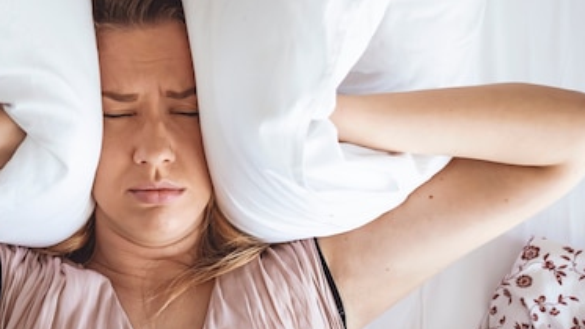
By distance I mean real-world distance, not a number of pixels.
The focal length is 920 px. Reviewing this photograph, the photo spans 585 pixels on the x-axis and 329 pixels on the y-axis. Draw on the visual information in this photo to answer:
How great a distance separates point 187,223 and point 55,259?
0.72ft

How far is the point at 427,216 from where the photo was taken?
4.21 feet

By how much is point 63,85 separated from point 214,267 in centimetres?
35

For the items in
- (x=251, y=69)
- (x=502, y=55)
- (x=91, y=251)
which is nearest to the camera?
(x=251, y=69)

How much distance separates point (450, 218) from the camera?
1282mm

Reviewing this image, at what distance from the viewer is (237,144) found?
1065 mm

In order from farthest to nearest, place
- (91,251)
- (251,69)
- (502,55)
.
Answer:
(502,55)
(91,251)
(251,69)

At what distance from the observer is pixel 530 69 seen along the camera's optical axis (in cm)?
151

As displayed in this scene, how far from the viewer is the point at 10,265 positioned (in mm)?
1199

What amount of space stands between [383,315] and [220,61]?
0.56 metres

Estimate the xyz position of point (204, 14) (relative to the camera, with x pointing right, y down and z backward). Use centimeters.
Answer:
(-10, -18, -107)

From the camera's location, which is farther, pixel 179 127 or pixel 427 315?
pixel 427 315

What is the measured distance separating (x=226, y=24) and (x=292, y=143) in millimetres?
156

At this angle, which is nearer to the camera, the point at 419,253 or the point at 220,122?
the point at 220,122

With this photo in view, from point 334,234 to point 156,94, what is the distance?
1.09 ft

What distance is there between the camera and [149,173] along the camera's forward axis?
1.07 metres

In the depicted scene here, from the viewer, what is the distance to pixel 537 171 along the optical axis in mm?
1279

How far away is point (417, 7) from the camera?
52.1 inches

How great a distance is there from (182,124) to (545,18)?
0.70 metres

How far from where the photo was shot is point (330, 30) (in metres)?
1.03

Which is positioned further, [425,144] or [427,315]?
[427,315]

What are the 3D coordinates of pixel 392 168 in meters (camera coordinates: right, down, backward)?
(0.12, 0.00, -1.18)

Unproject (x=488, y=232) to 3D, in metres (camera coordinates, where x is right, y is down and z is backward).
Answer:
(0.26, 0.09, -1.31)
